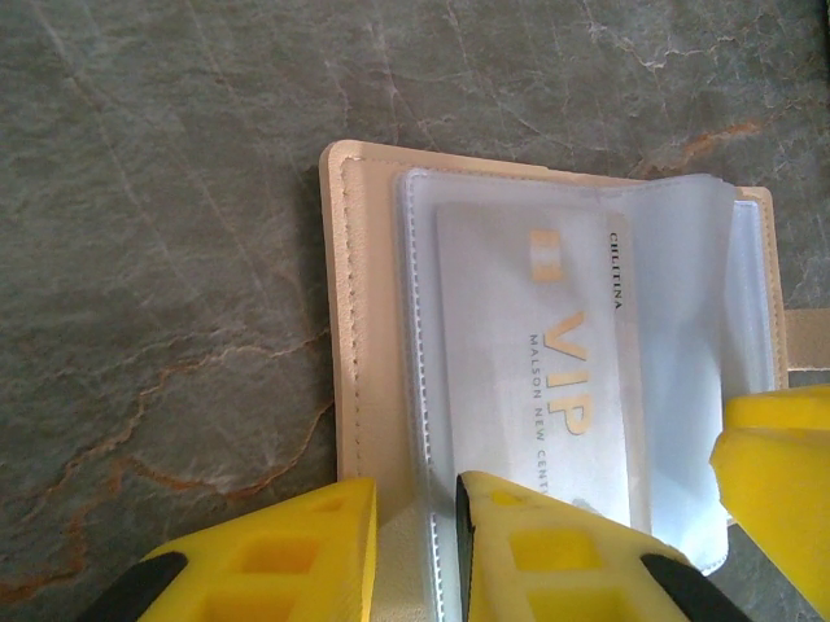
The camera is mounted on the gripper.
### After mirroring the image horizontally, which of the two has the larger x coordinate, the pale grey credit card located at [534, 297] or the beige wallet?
the beige wallet

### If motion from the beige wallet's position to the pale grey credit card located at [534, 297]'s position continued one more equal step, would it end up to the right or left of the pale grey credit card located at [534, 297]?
right

